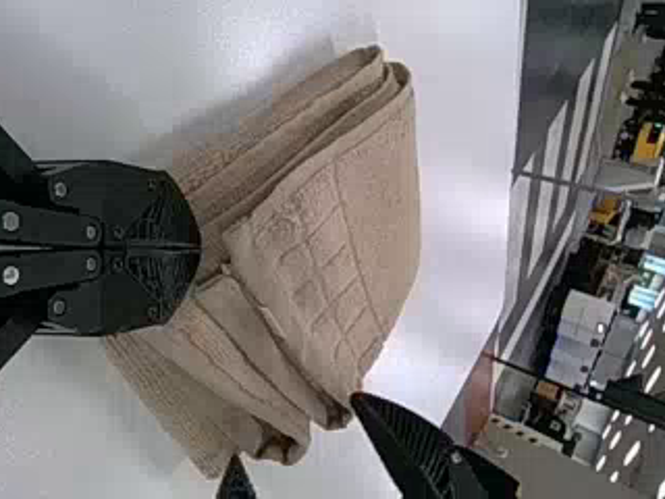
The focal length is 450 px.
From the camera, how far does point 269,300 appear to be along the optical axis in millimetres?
219

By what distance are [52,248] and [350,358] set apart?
20.3 centimetres

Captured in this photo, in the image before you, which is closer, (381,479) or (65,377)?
(65,377)

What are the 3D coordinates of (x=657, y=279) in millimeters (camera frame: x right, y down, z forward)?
(5366, 499, 7189)

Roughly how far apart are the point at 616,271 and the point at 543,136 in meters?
4.699

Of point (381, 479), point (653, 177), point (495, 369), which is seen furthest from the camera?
point (653, 177)

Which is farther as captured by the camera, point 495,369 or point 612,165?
point 612,165

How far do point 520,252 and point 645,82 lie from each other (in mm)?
3988

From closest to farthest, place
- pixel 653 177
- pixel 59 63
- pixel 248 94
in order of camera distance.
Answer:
1. pixel 59 63
2. pixel 248 94
3. pixel 653 177

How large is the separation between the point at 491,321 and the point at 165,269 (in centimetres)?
75.5

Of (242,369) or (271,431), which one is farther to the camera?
(271,431)

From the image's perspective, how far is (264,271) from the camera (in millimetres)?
214

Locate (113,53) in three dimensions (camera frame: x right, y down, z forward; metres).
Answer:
(-0.077, -0.070, 0.160)

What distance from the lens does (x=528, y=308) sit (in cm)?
598.4

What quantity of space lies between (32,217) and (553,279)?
7.968 meters

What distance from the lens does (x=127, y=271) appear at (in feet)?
0.483

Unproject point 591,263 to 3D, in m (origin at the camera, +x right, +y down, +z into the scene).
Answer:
(4.452, 0.234, 7.561)

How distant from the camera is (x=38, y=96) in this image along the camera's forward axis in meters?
0.147

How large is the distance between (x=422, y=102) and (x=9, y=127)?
0.279 metres

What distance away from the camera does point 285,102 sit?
22.5 cm

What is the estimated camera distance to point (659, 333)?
23.413 feet

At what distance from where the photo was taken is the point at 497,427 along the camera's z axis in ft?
17.039

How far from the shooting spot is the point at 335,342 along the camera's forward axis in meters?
0.274
